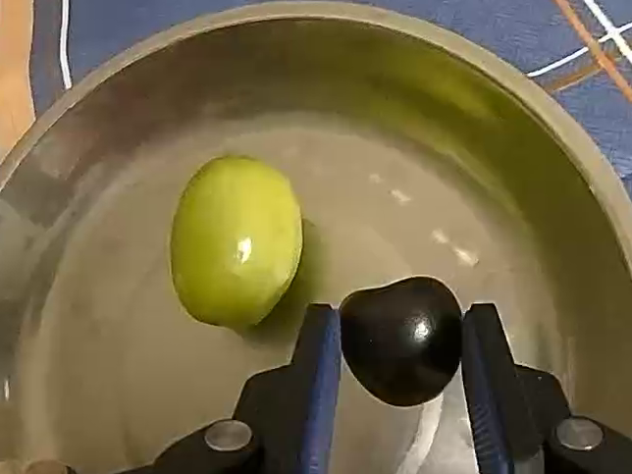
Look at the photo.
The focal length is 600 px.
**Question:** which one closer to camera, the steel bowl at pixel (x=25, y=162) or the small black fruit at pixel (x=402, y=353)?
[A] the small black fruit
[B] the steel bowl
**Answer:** [A] the small black fruit

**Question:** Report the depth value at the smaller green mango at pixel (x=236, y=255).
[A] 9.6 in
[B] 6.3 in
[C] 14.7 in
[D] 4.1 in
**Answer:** [B] 6.3 in

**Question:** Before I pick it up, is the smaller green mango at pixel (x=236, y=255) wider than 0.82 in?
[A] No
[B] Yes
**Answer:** [B] Yes

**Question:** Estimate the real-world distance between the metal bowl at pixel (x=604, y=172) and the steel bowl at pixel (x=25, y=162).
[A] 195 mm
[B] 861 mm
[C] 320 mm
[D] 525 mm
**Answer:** [A] 195 mm

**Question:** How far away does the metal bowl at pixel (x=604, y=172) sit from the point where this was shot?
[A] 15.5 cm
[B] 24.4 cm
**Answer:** [A] 15.5 cm

